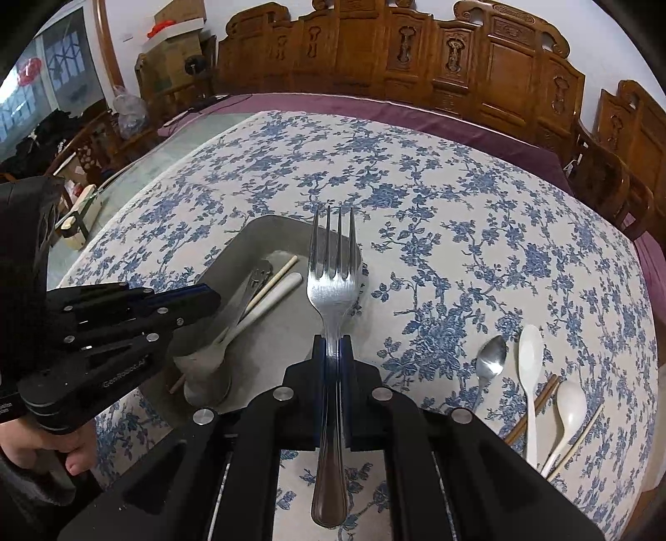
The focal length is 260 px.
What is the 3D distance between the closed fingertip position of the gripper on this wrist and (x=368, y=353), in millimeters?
96

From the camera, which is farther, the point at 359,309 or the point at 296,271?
the point at 296,271

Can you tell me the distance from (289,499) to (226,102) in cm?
172.9

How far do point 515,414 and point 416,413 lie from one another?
0.626 feet

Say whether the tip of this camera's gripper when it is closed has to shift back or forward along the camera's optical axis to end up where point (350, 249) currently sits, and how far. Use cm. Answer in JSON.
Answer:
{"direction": "forward", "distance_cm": 2.4}

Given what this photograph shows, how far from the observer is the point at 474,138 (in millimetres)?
691

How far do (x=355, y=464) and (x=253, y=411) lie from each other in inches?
5.73

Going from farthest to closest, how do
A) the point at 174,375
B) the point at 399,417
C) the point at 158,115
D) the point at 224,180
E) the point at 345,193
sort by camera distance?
the point at 158,115 → the point at 224,180 → the point at 345,193 → the point at 174,375 → the point at 399,417

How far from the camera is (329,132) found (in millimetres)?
473

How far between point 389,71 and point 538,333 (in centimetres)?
119.3

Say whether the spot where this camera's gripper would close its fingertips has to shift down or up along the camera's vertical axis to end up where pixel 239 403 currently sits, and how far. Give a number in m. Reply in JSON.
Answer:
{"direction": "down", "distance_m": 0.069}

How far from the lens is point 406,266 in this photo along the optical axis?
0.864ft

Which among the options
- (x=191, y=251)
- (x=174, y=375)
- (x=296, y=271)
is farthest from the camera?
(x=191, y=251)

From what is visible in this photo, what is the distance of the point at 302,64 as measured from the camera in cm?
99.5

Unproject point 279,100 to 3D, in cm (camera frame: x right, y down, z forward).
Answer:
(-25.9, -88.9, 101.9)

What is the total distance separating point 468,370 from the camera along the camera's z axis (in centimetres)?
19.7

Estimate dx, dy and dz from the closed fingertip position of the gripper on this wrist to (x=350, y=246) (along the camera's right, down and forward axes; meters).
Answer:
(0.010, -0.057, 0.024)

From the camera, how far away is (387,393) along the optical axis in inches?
3.10

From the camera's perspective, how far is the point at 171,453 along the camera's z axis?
0.157 ft

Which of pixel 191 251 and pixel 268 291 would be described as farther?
pixel 191 251

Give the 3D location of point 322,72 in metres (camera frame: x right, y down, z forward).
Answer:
(-0.047, -1.059, 0.985)

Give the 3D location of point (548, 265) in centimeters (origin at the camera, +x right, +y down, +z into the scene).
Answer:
(29.3, -2.1, 25.4)

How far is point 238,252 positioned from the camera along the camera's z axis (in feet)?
0.796

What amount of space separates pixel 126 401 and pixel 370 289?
0.966 ft

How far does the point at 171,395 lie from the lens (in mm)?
192

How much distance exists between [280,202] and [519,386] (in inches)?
14.34
